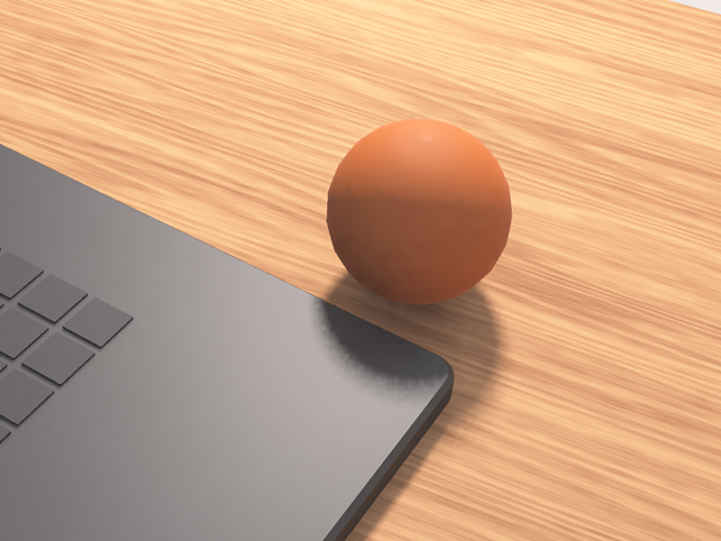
Roughly how much farther back than the point at (68, 324) is the point at (515, 171)?

About 9.0 cm

Roughly how much farther back than the point at (34, 368) is the point at (655, 283)?

About 6.3 cm

Estimate the camera's range to the ball @ (419, 211).

About 39.8 cm

How far away from the viewer does the point at (373, 367) sit?

About 40.4 cm

Less than 16 cm from the camera: is that where the point at (419, 400) is?

No

The ball @ (419, 211) and the point at (34, 368): distance?

About 12.9 cm

How far does the point at (388, 399) lie from the point of view of this shot?

About 39.4 cm

How far do you reckon the point at (419, 400) is from the point at (373, 367)?

About 1.9 cm

